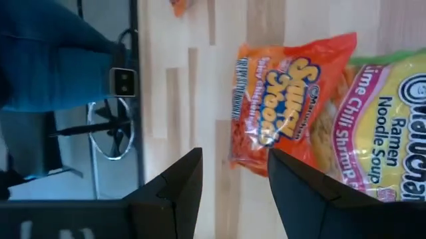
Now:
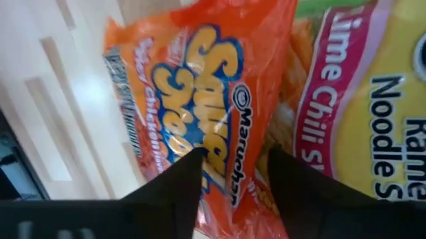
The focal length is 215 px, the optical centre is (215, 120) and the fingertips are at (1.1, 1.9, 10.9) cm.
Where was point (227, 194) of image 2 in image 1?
[293, 138]
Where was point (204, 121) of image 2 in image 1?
[289, 101]
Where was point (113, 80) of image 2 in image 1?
[235, 74]
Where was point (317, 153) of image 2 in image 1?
[345, 131]
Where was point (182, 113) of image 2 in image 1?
[278, 95]
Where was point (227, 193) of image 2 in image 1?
[293, 138]
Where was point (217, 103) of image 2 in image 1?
[300, 93]
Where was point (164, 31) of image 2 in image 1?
[278, 55]
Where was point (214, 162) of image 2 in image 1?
[288, 124]
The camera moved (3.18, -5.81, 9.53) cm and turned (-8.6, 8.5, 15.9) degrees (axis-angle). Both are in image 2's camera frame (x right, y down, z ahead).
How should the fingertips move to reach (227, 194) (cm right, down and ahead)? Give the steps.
Match in image 1: (293, 138)
Lens distortion: small
Corrected for the turn = (293, 138) rotated by (8.6, -8.5, -15.9) degrees = (257, 89)
Parallax in y = 89 - 194 = -105 px
Pixels from centre = 89 - 120 = -31 px
Depth = (focal length * move down - pixels from centre * move ahead) / parallax = (215 * (-5.81) - (-31) * 9.53) / (-105) = (-1249.15 - (-295.43)) / (-105) = -953.72 / (-105) = 9.1 cm
Right of the camera = (x - centre x) * depth / focal length = (227 - 215) * 9.1 / 215 = 0.5 cm
Down from the camera = (y - centre y) * depth / focal length = (194 - 120) * 9.1 / 215 = 3.1 cm
From the fingertips = (right, down, depth) - fingertips = (0.5, 3.1, 9.1) - (1.1, 1.9, 10.9) = (-0.6, 1.2, -1.8) cm
If I closed now, would that point be between the fingertips? yes
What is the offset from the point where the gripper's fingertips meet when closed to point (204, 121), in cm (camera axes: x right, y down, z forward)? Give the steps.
Match in image 1: (289, 101)
Lens distortion: small
Corrected for the turn = (289, 101) rotated by (8.6, -8.5, -15.9) degrees = (245, 54)
Parallax in y = 54 - 121 = -67 px
Pixels from centre = 54 - 120 = -66 px
Depth = (focal length * move down - pixels from centre * move ahead) / parallax = (215 * (-5.81) - (-66) * 9.53) / (-67) = (-1249.15 - (-628.98)) / (-67) = -620.17 / (-67) = 9.3 cm
Right of the camera = (x - centre x) * depth / focal length = (204 - 215) * 9.3 / 215 = -0.5 cm
Down from the camera = (y - centre y) * depth / focal length = (121 - 120) * 9.3 / 215 = 0.0 cm
From the fingertips = (right, down, depth) - fingertips = (-0.5, 0.0, 9.3) - (1.1, 1.9, 10.9) = (-1.6, -1.9, -1.6) cm
If I closed now, would that point be between the fingertips? no
